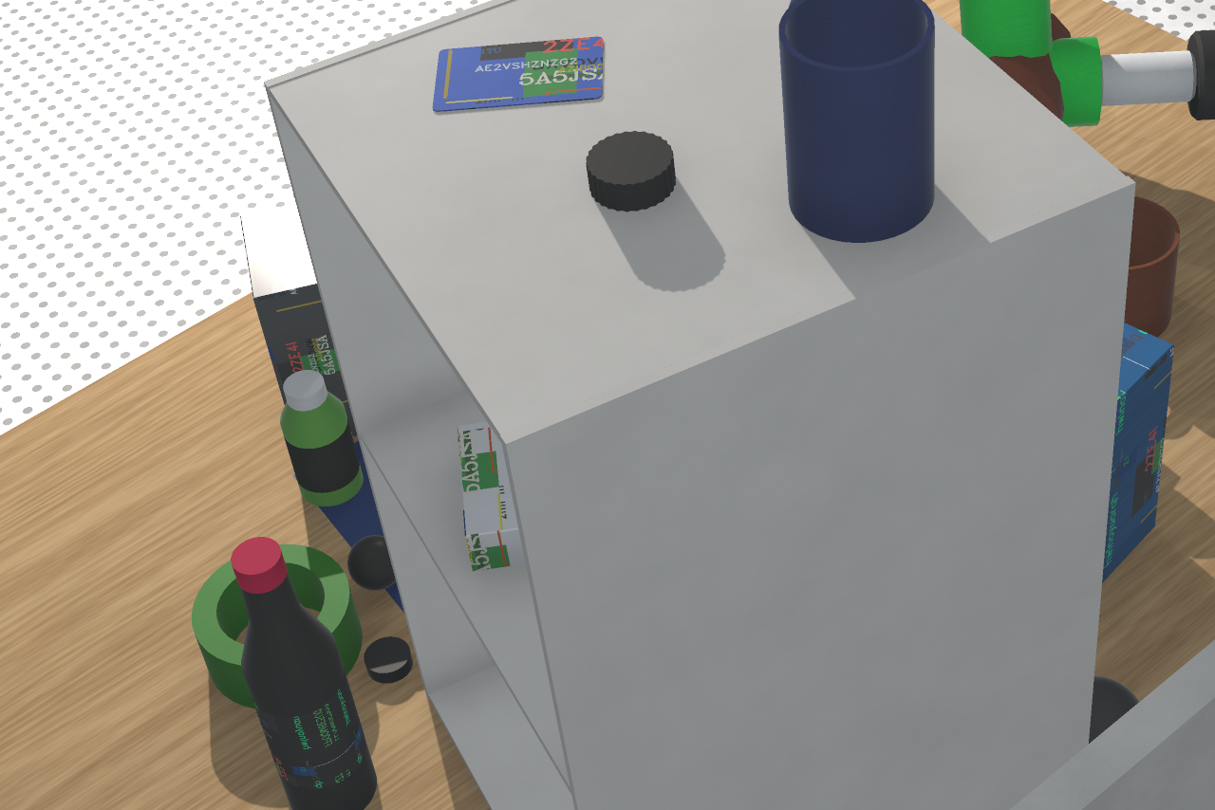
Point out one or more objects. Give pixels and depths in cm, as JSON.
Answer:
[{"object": "card", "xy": [518, 74], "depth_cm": 108.1}, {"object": "mug", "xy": [859, 116], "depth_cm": 91.0}]

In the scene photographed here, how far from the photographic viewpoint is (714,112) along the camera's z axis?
1042 mm

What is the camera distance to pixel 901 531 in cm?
105.0

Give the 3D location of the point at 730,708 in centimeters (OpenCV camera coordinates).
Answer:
(6.2, 15.5, 107.6)

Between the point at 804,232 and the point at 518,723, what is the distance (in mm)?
561

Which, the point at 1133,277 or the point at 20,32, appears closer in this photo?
the point at 1133,277

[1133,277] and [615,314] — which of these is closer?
[615,314]

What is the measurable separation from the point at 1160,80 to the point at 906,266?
853 millimetres

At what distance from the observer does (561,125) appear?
1047 millimetres

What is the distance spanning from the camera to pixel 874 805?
3.920 feet

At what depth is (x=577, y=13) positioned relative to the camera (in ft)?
3.67

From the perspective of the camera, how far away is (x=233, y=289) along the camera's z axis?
2.77m

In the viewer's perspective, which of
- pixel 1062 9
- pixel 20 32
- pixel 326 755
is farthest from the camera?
pixel 20 32

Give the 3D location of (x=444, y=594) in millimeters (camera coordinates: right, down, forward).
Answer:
(-107, 125, 1393)

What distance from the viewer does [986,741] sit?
3.959ft

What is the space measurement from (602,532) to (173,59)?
2393mm

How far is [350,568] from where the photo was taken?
4.955 ft

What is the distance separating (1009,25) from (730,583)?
81.3cm
